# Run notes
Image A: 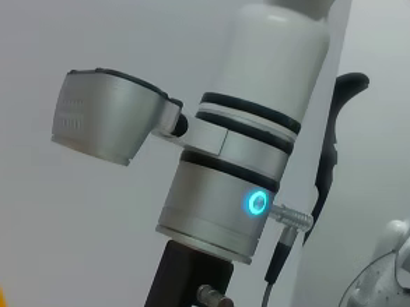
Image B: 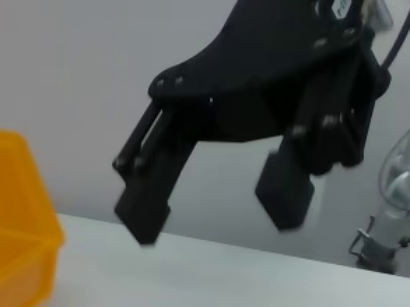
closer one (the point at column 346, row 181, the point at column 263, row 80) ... The point at column 263, row 80
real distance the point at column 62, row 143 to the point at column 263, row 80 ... 523 mm
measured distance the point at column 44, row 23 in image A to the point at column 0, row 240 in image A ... 227 mm
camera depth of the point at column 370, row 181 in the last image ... 2563 mm
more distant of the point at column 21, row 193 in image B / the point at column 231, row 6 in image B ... The point at column 231, row 6 in image B
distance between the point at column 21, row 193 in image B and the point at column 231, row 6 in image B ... 379 mm
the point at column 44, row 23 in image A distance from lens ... 854 mm
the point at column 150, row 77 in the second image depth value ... 836 mm
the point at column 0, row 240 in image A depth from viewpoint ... 858 mm
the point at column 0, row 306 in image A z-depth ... 521 mm
